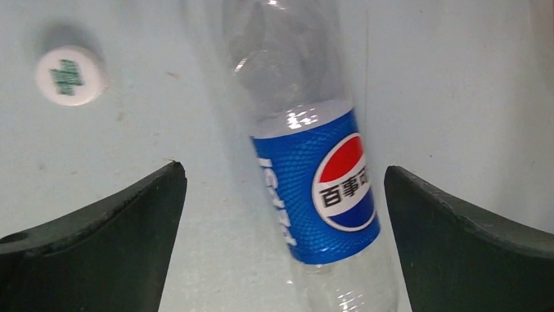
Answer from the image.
<question>Measuring the white cap near column 69, row 74's sideways offset from the gripper along the camera's left-to-right axis, is it positive or negative?</question>
<answer>negative</answer>
<question>If the camera swivels sideways, in which direction, left or right, is the white cap near column 69, row 74 lost before it is ever centred?</question>
<answer>right</answer>
<question>If the image were displayed upside down on a monitor, which of the Pepsi bottle near column 332, row 268 or the white cap near column 69, row 74 would a viewer see further down the screen?</question>
<answer>the white cap</answer>
